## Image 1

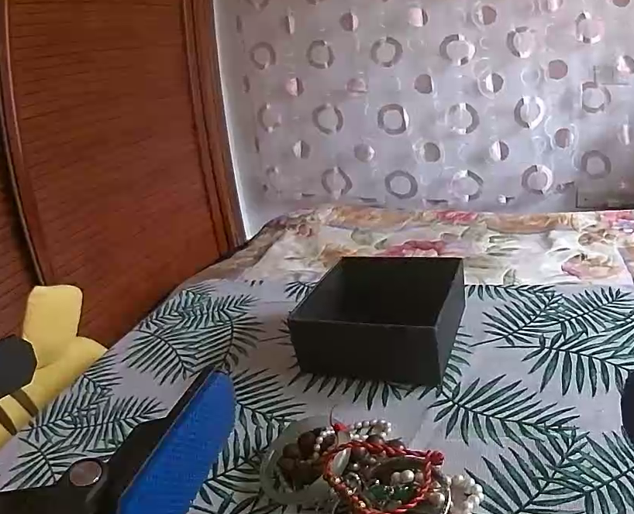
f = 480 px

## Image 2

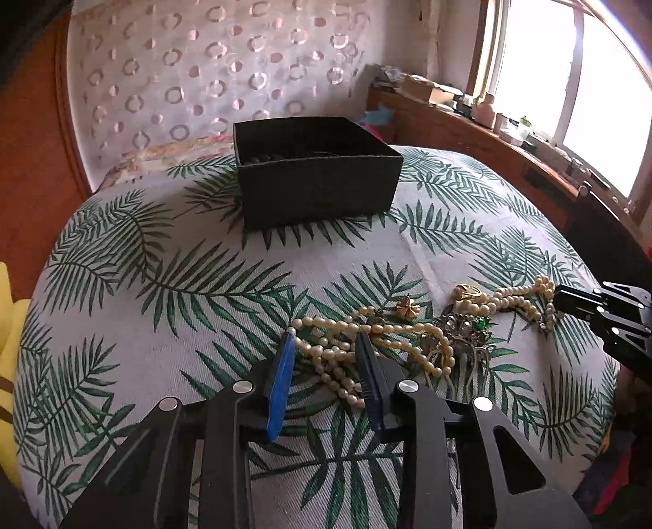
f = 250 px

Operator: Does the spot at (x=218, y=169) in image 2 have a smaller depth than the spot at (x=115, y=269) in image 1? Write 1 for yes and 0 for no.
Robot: 1
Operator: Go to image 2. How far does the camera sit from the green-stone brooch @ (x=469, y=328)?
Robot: 12.8 centimeters.
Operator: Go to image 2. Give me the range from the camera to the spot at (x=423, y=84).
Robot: 125.0 centimeters.
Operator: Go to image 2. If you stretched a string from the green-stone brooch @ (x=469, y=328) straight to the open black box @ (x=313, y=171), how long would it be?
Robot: 14.3 centimeters.
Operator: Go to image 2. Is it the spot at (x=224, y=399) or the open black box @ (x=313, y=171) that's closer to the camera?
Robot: The spot at (x=224, y=399).
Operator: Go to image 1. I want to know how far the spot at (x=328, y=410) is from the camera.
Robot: 36.7 centimeters.
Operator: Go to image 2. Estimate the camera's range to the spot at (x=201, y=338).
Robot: 12.8 centimeters.
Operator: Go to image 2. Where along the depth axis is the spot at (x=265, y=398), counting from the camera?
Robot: 7.1 centimeters.
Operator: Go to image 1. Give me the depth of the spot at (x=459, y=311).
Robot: 43.8 centimeters.
